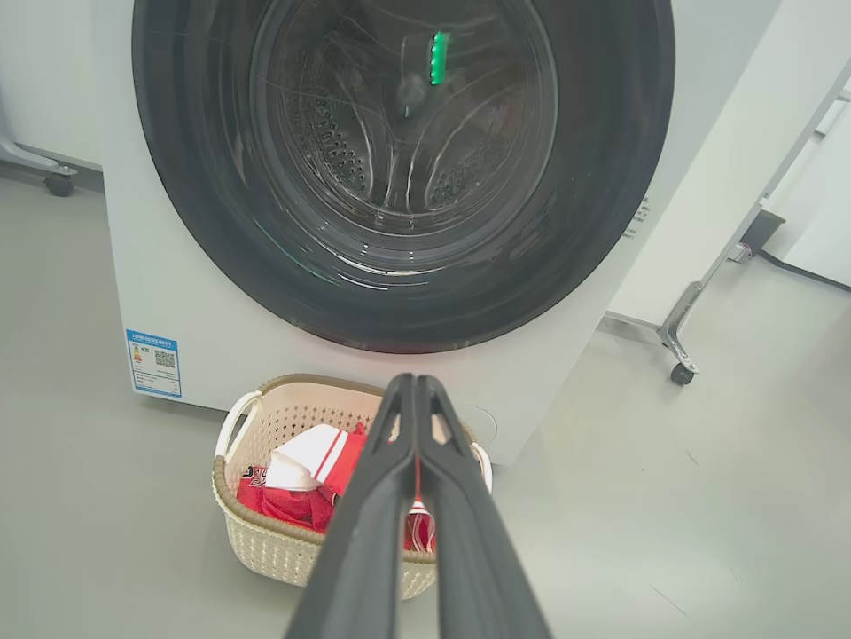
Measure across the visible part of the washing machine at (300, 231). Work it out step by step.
True size ≈ 55.6 cm
Edge pixels: (111, 231), (625, 231)
Size in pixels = 625 − 111 = 514 px
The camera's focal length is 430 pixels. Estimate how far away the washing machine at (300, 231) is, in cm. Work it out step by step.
Distance = focal length × true size / size in pixels = 430 × 55.6 / 514 = 46.5 cm
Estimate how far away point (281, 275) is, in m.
0.490
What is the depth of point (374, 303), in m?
0.503
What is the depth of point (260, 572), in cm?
45.9
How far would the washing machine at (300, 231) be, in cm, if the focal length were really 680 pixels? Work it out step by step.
Distance = focal length × true size / size in pixels = 680 × 55.6 / 514 = 73.6 cm
